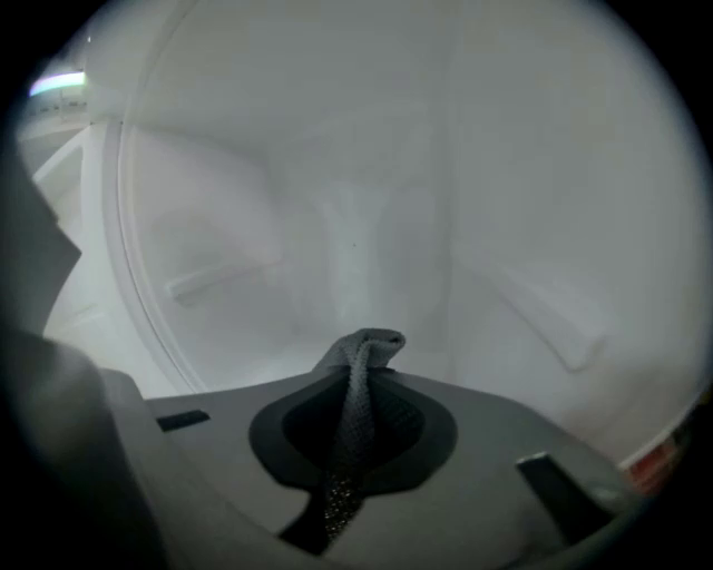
Behind point <391, 382>, at a greater camera distance, sits the cloth at <364, 347>, by 3 cm.
Behind point <396, 397>, at a greater camera distance, sits point <351, 341>, by 4 cm.
Relative to the camera, point <355, 355> sits at a depth of 10 cm.
From the look of it, point <398, 422> is 6 cm from the camera.
The range from the camera to point <400, 395> is 7 cm.
The direct distance between the cloth at <364, 347> and point <427, 383> works out to 4 cm.
